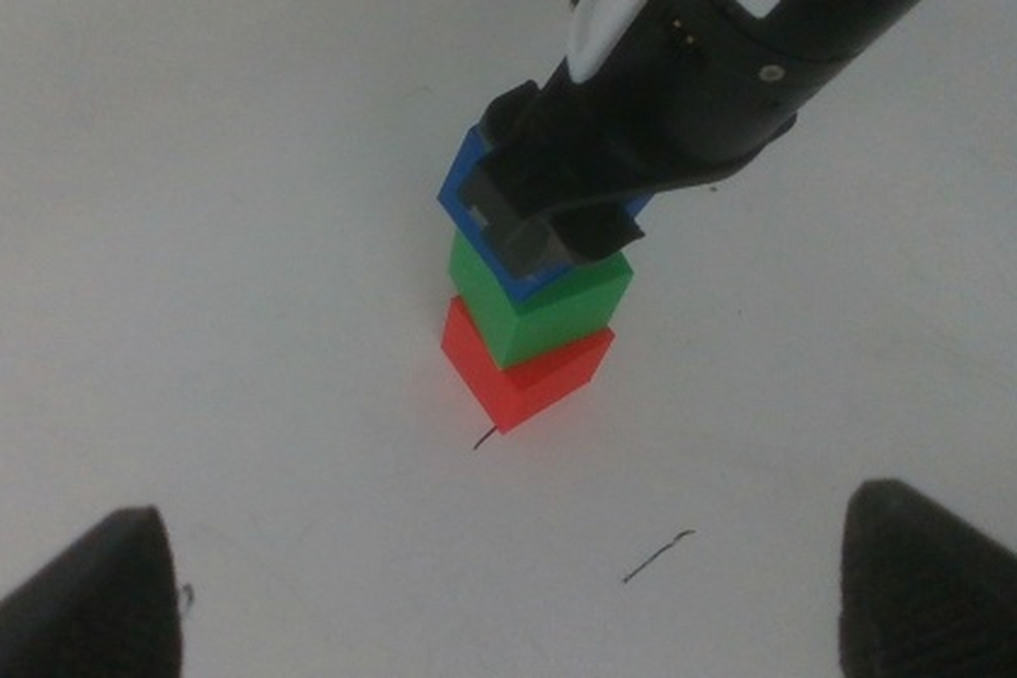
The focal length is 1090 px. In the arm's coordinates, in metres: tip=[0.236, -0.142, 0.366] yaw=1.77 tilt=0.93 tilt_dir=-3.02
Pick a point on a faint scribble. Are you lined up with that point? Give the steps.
Faint scribble: at (657, 555)
Spot straight below the gripper: below the image
Error right in the image ≈ 0.097 m
Error up in the image ≈ 0.109 m
Image right, in the arm's axes = (cos(yaw), sin(yaw)) = (cos(1.77), sin(1.77)) = (-0.198, 0.980)
Image up, in the arm's axes = (-sin(yaw), cos(yaw)) = (-0.980, -0.198)
Move = error right × image right + error up × image up = 0.097 × (-0.198, 0.980) + 0.109 × (-0.980, -0.198) = (-0.126, 0.073) m
Target = tip + move = (0.236, -0.142) + (-0.126, 0.073) = (0.110, -0.069) m
Distance to move = √((-0.126)² + 0.073²) = 0.146 m
Lined up (within 0.02 m)? 0.146 ≥ 0.02, so no
